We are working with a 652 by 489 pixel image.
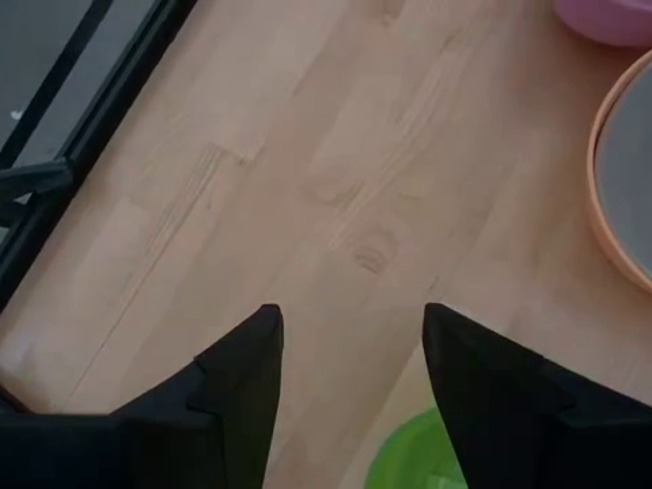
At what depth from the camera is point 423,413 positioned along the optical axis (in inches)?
11.20

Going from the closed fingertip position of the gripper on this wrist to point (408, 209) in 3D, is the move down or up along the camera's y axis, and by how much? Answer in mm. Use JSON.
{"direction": "up", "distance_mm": 45}

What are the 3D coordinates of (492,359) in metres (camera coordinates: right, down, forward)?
(0.029, 0.020, 0.076)

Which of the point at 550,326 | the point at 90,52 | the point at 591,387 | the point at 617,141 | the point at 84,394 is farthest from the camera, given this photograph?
the point at 90,52

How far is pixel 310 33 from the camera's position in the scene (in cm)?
36.0

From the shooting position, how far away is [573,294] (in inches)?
11.16

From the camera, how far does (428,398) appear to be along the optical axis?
0.29 metres

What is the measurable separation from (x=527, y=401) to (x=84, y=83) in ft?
5.06

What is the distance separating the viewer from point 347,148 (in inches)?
13.12

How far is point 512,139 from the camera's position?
31.2 cm

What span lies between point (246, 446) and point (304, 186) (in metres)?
0.27

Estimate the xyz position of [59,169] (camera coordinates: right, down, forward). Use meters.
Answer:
(-0.212, -0.060, 0.344)

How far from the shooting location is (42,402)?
337mm

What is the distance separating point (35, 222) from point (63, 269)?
4.5 centimetres

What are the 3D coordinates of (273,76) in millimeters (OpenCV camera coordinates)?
(-43, -137, 358)

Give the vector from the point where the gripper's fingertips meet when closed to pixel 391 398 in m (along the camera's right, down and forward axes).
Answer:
(0.035, 0.082, 0.181)

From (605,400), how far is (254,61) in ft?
1.19

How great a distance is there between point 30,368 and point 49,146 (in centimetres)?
116.5

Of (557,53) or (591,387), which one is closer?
(591,387)

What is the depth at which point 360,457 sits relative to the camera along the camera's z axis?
28.6 cm

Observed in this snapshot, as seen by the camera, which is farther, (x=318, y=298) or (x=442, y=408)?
(x=318, y=298)

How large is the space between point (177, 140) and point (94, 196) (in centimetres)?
8.5

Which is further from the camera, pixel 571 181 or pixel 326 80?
pixel 326 80

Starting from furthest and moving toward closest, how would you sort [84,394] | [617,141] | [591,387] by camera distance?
[84,394] → [617,141] → [591,387]

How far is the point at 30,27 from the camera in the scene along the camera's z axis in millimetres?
1397

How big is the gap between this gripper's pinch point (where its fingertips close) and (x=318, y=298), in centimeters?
20.5

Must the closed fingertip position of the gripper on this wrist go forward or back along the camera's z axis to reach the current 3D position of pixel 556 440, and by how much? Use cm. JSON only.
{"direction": "back", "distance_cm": 5.1}
